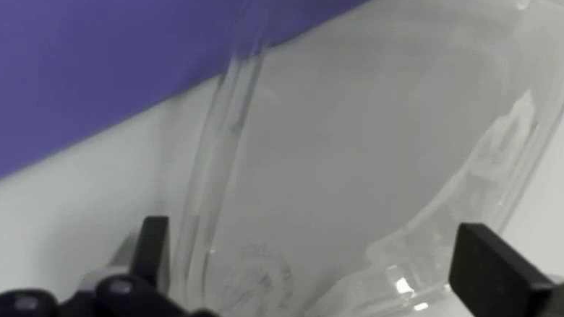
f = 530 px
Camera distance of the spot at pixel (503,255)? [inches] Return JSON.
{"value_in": 5.6}
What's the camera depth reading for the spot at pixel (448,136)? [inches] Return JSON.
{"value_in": 9.7}
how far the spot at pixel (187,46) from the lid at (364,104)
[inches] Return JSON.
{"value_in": 3.1}
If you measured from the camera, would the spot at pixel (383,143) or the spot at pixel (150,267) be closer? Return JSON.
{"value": "spot at pixel (150,267)"}
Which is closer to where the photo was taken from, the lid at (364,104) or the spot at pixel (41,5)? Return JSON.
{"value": "spot at pixel (41,5)"}
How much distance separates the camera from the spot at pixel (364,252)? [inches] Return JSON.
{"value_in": 9.0}
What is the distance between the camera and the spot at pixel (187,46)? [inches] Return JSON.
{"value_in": 6.3}
